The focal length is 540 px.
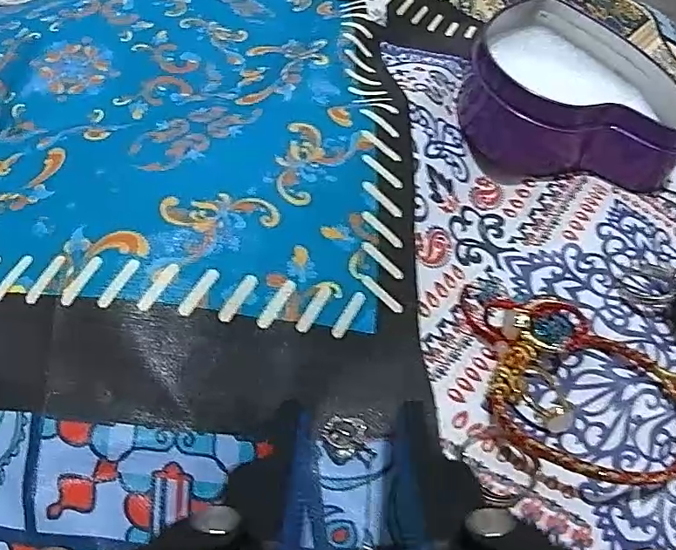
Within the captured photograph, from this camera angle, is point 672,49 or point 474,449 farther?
point 672,49

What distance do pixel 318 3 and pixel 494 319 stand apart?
183 millimetres

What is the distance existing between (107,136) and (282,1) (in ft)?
0.498

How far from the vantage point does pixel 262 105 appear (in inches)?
6.84

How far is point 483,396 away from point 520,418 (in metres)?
0.012

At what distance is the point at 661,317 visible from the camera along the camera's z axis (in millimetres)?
154

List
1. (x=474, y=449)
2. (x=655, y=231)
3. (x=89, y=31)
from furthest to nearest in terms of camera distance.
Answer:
(x=89, y=31) → (x=655, y=231) → (x=474, y=449)

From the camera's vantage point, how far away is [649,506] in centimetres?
11.7

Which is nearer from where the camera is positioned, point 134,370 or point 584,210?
point 134,370

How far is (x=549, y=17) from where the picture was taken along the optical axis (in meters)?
0.216

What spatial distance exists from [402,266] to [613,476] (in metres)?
0.086

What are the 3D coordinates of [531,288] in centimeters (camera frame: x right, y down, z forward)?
(6.3, 0.4, 16.7)

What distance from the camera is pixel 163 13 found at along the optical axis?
0.223 meters

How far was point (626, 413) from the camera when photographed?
13.7cm

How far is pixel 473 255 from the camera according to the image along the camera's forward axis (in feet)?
0.573

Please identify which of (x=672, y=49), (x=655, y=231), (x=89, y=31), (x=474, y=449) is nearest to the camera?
(x=474, y=449)

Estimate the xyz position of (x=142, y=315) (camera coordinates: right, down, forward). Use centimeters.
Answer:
(-4.7, 1.0, 12.4)

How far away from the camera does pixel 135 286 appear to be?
126 millimetres

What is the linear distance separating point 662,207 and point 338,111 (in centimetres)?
13.9

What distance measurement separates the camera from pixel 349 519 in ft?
0.376

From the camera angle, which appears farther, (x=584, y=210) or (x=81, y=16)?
(x=81, y=16)

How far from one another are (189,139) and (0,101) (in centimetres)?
10.7

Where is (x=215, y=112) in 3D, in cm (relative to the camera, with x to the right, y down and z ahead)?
(-3.9, -5.2, 16.3)
